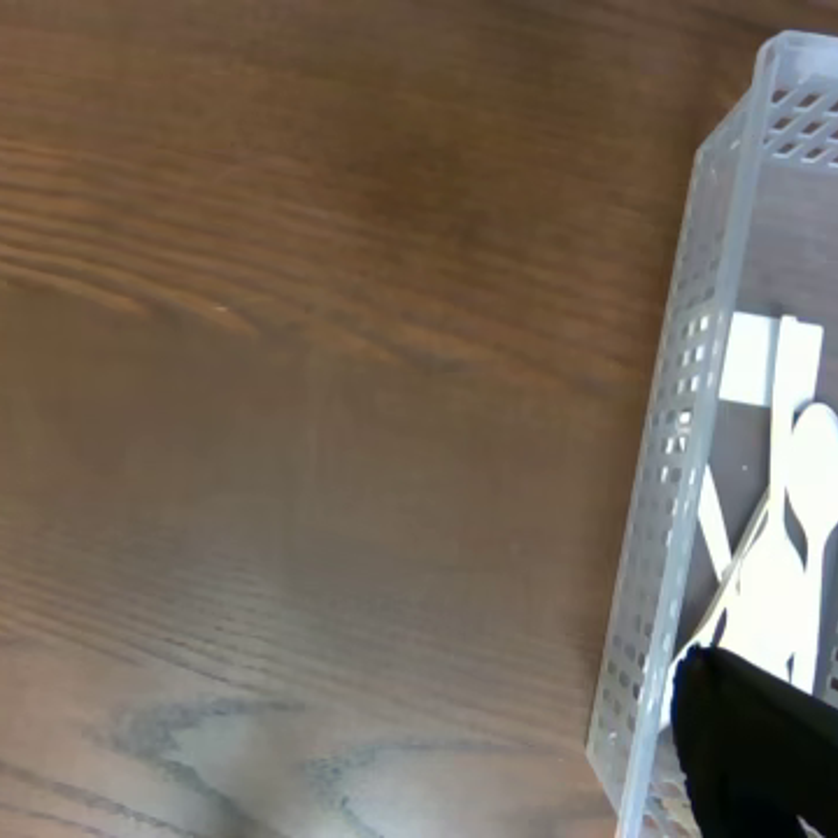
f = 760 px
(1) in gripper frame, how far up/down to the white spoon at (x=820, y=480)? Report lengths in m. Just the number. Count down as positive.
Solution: 0.116
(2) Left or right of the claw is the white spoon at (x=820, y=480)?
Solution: right
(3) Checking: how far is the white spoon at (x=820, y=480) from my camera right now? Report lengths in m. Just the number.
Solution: 0.367
